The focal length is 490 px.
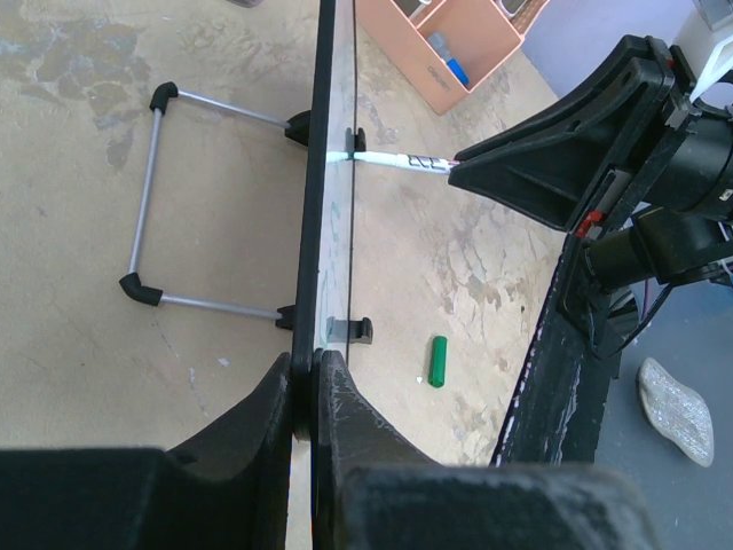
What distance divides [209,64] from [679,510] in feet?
2.138

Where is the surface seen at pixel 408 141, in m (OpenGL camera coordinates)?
(0.040, 0.130, -0.486)

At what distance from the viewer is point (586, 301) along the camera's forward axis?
56.2 centimetres

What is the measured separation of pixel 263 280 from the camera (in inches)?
13.42

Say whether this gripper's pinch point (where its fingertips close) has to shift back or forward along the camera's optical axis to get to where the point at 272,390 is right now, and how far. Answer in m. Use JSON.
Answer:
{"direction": "back", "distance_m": 0.036}

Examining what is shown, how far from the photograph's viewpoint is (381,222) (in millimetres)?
430

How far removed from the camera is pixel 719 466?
2.100 feet

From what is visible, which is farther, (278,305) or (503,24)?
(503,24)

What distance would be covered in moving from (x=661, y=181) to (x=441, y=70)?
0.919 ft

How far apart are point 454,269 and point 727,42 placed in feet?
0.876

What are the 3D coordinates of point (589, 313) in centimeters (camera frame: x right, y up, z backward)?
(24.4, -4.2, -55.4)

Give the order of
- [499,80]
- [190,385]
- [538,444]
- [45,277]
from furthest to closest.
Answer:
[499,80]
[538,444]
[190,385]
[45,277]

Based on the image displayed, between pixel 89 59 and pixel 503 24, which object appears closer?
pixel 89 59

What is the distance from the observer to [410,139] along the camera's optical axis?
19.35 inches

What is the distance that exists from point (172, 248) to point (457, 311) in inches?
10.10

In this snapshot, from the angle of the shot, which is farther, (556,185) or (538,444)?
(538,444)

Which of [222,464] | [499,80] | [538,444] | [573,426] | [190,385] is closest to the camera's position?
[222,464]

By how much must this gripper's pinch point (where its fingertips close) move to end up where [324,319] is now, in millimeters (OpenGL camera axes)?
(3, 13, -7)

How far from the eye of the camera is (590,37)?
707 millimetres

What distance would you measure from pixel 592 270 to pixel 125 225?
1.645ft

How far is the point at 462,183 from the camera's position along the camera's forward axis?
0.325 meters

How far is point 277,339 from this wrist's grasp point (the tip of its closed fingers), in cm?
19.2

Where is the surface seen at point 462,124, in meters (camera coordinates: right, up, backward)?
(0.105, 0.167, -0.553)

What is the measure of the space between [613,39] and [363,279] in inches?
22.26

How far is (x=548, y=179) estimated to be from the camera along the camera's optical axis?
30.2 cm

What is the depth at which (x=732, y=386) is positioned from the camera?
74.7 centimetres

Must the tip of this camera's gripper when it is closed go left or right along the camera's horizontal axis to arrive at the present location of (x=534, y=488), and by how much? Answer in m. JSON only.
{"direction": "right", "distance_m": 0.028}
